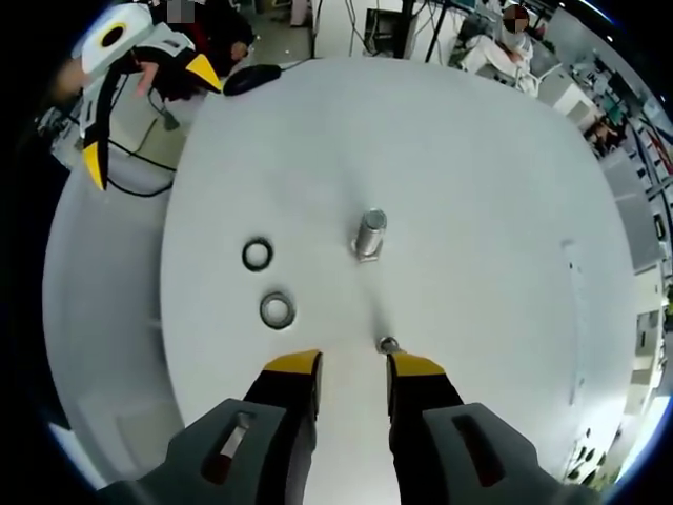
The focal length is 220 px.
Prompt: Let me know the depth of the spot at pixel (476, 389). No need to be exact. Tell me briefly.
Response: Along the camera's viewing axis, the spot at pixel (476, 389) is 18 centimetres out.

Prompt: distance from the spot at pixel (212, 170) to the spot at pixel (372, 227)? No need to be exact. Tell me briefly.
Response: distance from the spot at pixel (212, 170) to the spot at pixel (372, 227) is roughly 23 centimetres

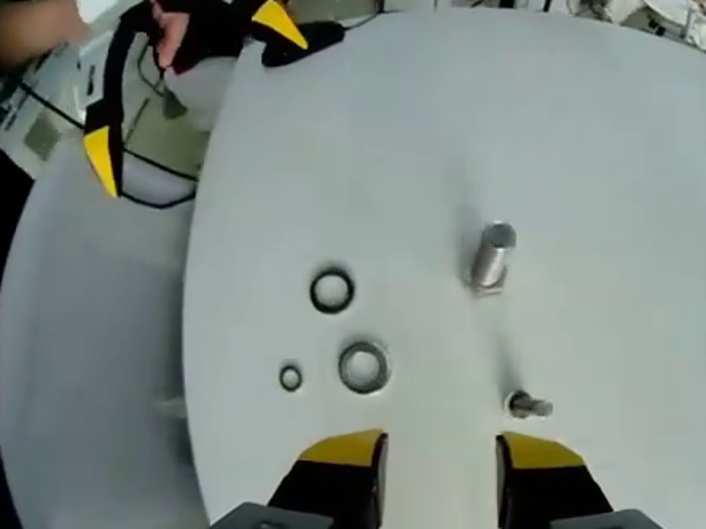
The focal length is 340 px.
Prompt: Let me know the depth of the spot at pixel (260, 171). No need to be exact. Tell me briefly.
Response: Along the camera's viewing axis, the spot at pixel (260, 171) is 31 centimetres out.

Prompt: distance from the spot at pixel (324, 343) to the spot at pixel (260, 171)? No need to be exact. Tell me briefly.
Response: distance from the spot at pixel (324, 343) to the spot at pixel (260, 171) is roughly 17 centimetres

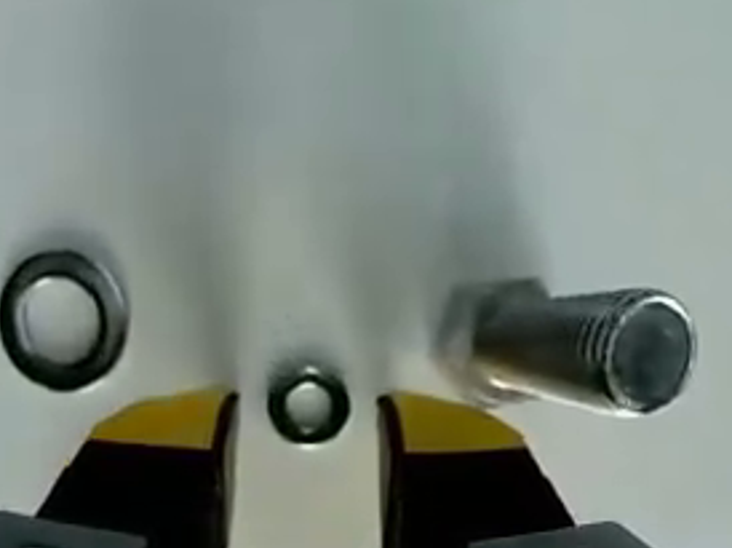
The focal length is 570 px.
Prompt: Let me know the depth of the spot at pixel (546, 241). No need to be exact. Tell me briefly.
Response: Along the camera's viewing axis, the spot at pixel (546, 241) is 14 centimetres out.

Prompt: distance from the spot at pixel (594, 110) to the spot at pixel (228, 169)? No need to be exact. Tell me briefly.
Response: distance from the spot at pixel (594, 110) to the spot at pixel (228, 169) is roughly 10 centimetres

